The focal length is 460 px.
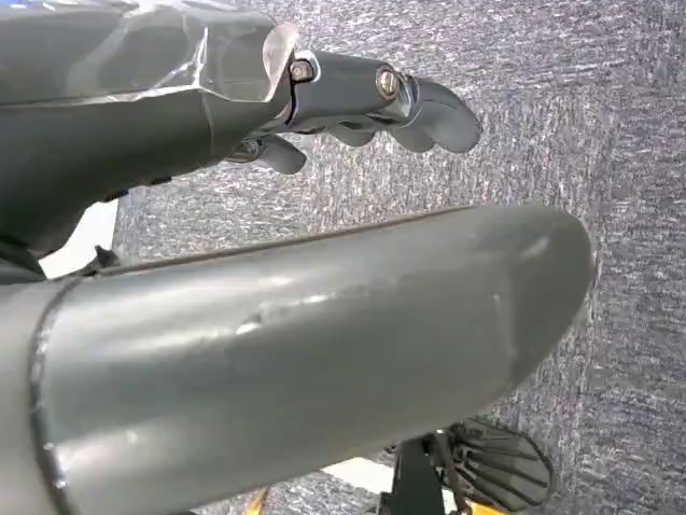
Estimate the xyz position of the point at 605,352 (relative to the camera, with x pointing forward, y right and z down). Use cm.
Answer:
(52.0, 30.5, 11.1)

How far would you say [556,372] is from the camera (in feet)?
1.799

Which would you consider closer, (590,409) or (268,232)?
(590,409)

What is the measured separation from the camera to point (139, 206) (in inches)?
42.81

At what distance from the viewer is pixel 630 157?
522 millimetres

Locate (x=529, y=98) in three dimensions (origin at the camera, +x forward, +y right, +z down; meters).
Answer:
(0.596, 0.246, -0.209)

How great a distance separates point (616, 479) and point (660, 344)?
0.530 feet

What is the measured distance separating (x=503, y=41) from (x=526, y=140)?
0.484 ft

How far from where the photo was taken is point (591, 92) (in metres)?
0.552

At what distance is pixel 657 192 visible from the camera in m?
0.503

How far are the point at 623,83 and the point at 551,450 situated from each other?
1.474 feet

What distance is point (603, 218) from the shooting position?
533mm

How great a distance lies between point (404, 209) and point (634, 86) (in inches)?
12.85

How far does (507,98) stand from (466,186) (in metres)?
0.129

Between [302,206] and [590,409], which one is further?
[302,206]

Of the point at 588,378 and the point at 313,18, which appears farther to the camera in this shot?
the point at 313,18

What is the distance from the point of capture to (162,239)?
102.5 cm

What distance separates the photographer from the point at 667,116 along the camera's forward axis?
504 millimetres

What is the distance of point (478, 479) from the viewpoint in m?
0.575

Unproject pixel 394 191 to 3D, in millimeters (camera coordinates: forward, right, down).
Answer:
(701, 79, -101)

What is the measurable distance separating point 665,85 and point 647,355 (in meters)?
0.307
